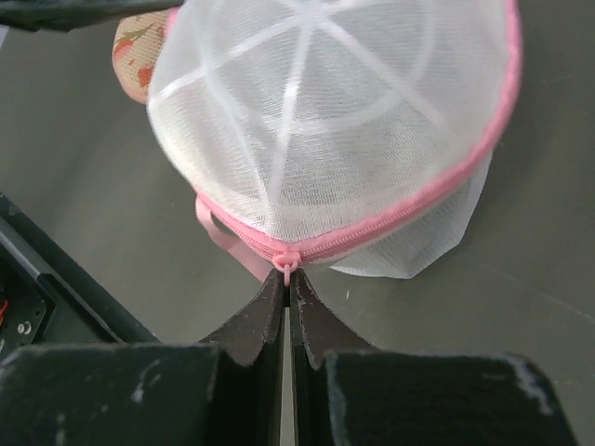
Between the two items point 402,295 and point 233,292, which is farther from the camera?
point 233,292

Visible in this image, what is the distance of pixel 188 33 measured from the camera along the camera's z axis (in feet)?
0.48

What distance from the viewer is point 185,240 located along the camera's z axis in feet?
1.05

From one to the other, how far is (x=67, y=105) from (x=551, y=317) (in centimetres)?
50.7

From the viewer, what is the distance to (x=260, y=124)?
12.7 centimetres

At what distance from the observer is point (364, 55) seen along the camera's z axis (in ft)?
0.41

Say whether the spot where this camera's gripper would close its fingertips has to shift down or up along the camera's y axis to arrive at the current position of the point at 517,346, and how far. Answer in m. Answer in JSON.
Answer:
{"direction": "down", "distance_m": 0.048}

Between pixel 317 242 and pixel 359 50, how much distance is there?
68mm

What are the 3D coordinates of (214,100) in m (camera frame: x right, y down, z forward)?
(-0.031, -0.046, 0.135)

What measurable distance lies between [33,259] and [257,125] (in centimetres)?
41.4

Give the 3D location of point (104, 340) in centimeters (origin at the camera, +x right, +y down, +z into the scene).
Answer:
(-18.5, 11.0, 34.6)

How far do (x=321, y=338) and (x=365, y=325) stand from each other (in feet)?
0.57

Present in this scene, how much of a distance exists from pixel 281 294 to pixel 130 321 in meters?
0.28

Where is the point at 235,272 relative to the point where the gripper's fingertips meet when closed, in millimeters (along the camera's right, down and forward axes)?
(-46, 17, 143)

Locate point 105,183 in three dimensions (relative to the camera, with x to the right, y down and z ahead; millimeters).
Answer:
(-199, -44, 375)

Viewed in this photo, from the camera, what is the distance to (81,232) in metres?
0.38

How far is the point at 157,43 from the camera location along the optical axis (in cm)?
29.6

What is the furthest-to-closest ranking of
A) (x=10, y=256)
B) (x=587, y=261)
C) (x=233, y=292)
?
1. (x=10, y=256)
2. (x=233, y=292)
3. (x=587, y=261)

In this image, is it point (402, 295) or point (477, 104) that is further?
point (402, 295)

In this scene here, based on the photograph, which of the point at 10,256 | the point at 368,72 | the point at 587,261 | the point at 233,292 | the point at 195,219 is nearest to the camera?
the point at 368,72

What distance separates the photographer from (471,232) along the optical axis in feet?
0.73

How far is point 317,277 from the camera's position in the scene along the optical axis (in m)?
0.26

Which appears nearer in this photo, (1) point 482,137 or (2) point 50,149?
(1) point 482,137

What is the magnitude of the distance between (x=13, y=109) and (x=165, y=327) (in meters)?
0.39

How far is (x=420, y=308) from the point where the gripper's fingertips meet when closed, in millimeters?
119

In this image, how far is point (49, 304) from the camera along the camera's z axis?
379mm

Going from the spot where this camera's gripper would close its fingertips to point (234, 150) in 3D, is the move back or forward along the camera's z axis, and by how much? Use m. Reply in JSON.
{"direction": "back", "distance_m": 0.019}
